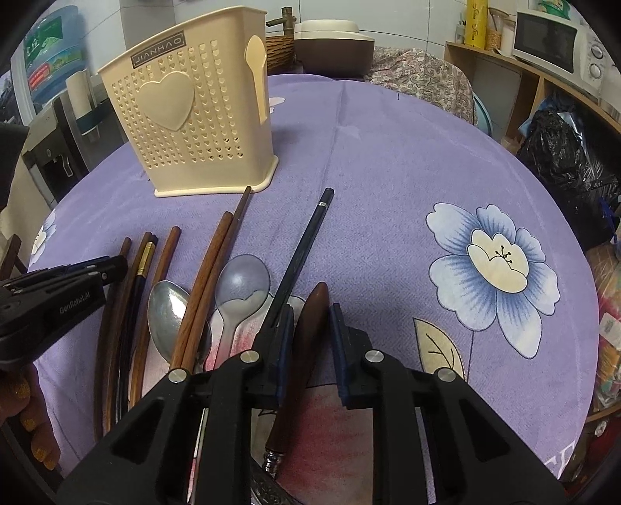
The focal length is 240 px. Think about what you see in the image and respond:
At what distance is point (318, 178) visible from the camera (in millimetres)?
208

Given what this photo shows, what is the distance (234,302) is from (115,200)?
23.4 cm

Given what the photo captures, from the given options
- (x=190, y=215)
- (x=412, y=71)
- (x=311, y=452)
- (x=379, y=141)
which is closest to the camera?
(x=311, y=452)

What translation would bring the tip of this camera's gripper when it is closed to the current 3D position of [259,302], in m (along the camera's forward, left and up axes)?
(0.007, 0.031, 0.006)

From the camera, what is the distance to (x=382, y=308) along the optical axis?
0.430 feet

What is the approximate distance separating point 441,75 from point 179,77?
0.755 meters

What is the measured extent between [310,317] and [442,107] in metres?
0.798

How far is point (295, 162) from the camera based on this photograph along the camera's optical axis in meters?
0.228

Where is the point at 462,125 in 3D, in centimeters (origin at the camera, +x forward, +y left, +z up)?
(30.1, -25.4, 21.0)

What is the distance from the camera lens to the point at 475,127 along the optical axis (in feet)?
0.994

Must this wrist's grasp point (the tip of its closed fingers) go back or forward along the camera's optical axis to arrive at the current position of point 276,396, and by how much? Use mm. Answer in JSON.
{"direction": "back", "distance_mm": 68}

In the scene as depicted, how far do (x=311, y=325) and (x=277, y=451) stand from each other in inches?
2.66

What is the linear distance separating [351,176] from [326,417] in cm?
19.0

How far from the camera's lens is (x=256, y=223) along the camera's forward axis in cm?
17.7

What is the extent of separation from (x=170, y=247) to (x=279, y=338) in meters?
0.127

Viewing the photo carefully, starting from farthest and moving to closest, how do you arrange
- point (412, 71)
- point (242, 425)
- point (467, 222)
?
point (412, 71) > point (467, 222) > point (242, 425)

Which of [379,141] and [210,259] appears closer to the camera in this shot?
[210,259]

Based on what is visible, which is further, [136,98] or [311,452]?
[136,98]

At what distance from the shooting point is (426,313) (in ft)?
0.415

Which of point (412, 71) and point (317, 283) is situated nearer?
point (317, 283)

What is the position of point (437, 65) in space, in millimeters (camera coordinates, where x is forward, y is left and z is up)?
(482, -383, 561)

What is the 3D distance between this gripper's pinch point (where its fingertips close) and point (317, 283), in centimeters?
2.2

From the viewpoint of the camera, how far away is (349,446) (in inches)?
3.34

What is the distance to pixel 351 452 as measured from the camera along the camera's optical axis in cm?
8.3

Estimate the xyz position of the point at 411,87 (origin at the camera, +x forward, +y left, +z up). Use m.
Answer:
(0.532, -0.294, 0.475)

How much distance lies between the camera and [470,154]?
242mm

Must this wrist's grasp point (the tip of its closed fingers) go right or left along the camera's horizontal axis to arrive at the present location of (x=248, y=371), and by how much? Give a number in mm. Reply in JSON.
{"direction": "left", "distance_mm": 22}
